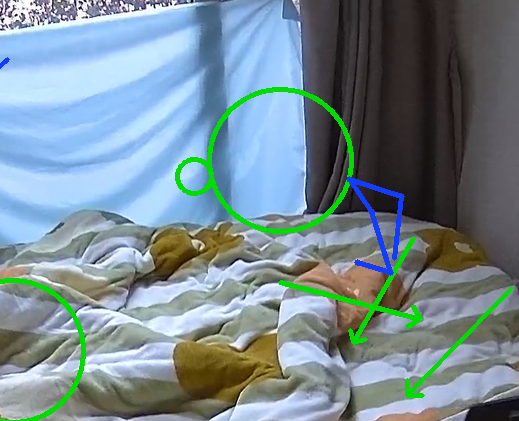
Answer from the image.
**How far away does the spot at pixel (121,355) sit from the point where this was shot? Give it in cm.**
Around 79.1 centimeters

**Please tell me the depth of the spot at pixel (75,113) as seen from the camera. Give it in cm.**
Around 140.9 centimeters

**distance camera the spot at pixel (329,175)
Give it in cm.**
Around 155.3 centimeters

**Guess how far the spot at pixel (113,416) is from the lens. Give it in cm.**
Around 71.0 centimeters

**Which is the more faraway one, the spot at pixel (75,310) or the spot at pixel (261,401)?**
The spot at pixel (75,310)

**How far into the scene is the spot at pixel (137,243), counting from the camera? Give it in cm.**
Around 120.4 centimeters

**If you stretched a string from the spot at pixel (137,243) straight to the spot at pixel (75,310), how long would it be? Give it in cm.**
Around 31.7 centimeters

